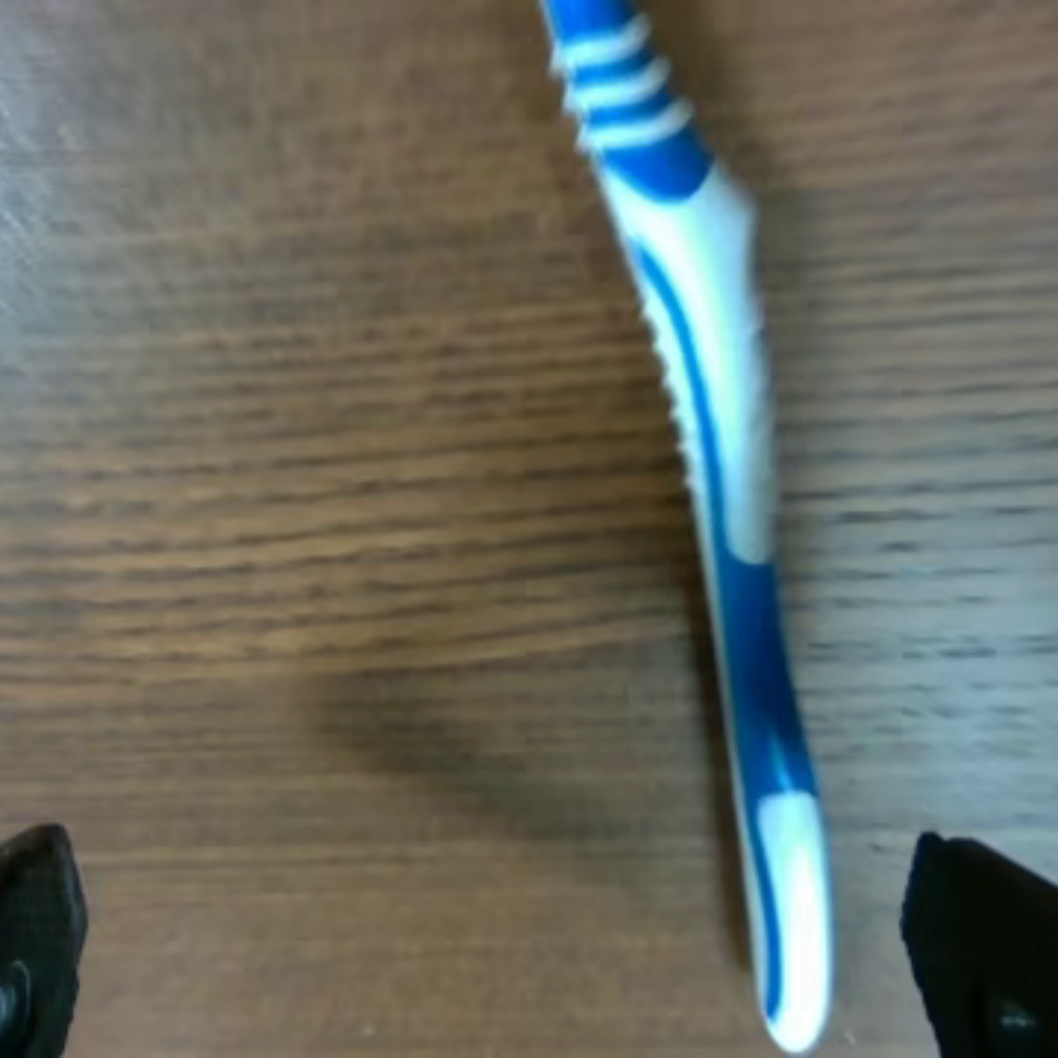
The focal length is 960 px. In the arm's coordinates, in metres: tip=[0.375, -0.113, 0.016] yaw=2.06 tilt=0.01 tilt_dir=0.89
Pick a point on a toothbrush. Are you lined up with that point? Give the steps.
Toothbrush: at (680, 207)
Where the gripper would land: (515, 716)
Offset right in the image ≈ 0.015 m
Offset up in the image ≈ 0.061 m
Image right, in the arm's axes = (cos(yaw), sin(yaw)) = (cos(2.06), sin(2.06)) = (-0.470, 0.883)
Image up, in the arm's axes = (-sin(yaw), cos(yaw)) = (-0.883, -0.470)
Move = offset right × image right + offset up × image up = 0.015 × (-0.470, 0.883) + 0.061 × (-0.883, -0.470) = (-0.061, -0.015) m
New position = tip + move = (0.375, -0.113) + (-0.061, -0.015) = (0.314, -0.128) m
Length of the move = √((-0.061)² + (-0.015)²) = 0.063 m
Lined up (within 0.02 m)? 0.063 ≥ 0.02, so no
